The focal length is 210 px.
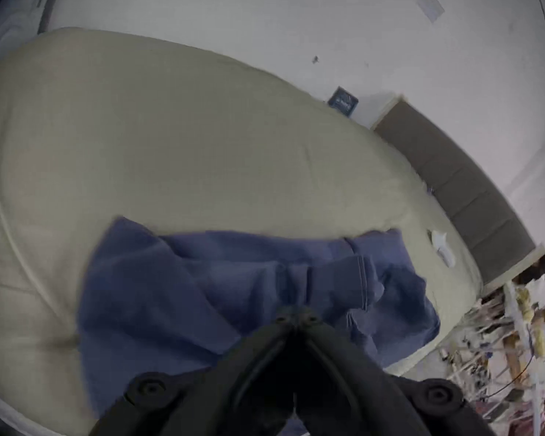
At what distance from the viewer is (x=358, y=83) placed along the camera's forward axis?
101.2 centimetres

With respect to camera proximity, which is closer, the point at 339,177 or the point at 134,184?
the point at 134,184

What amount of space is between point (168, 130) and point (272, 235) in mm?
208

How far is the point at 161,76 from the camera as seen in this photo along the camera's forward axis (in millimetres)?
350

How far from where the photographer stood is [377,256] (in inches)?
8.27

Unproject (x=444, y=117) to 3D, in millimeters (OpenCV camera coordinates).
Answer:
(1406, -864, 1196)

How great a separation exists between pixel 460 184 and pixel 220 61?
114.2 centimetres

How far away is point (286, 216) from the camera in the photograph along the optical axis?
27.0cm

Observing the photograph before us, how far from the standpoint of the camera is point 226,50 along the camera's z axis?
2.611 ft

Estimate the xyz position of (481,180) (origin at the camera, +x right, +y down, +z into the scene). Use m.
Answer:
(0.888, -0.169, 0.571)

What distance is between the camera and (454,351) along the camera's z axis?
2.936ft

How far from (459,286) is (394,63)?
126.5 cm

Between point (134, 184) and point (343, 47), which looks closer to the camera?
point (134, 184)

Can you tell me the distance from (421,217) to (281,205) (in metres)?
0.55

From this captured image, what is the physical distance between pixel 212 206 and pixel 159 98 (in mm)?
252

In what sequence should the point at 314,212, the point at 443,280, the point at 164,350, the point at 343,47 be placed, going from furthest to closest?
the point at 343,47
the point at 443,280
the point at 314,212
the point at 164,350

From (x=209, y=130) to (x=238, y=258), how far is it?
234 millimetres

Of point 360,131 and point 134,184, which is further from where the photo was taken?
point 360,131

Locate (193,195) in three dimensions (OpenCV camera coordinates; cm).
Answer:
(-8.7, -2.5, 21.8)

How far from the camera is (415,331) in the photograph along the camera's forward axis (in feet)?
0.56

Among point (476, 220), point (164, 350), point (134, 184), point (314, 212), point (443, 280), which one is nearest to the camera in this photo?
point (164, 350)

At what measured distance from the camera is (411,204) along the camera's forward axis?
0.58 meters

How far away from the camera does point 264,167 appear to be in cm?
31.4
